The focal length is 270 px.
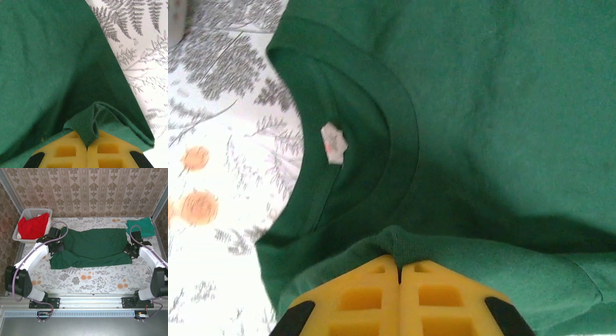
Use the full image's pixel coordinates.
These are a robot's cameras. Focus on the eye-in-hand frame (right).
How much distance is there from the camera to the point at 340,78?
210mm

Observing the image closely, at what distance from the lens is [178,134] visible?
0.21m

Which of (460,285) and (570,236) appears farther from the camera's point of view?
(570,236)

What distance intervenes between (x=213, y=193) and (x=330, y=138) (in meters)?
0.10

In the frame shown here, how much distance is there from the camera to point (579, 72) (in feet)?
0.70

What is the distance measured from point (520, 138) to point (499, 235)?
79mm

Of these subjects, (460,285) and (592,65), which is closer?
(460,285)

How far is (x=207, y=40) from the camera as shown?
0.21 m

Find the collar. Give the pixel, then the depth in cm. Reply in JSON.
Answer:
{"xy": [400, 133], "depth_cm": 21.2}

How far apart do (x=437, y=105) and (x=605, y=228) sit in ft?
0.55

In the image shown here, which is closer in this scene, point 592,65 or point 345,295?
point 345,295

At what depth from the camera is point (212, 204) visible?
0.699 feet

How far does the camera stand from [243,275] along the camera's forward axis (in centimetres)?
21.4

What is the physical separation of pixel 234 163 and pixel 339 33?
131mm

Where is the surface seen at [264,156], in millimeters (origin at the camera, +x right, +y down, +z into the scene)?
(-103, -10, 215)

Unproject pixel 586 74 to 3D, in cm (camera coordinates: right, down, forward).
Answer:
(15.2, -7.5, 21.3)

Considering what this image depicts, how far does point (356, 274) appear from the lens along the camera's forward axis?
77 mm

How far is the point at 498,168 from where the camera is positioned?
215 mm
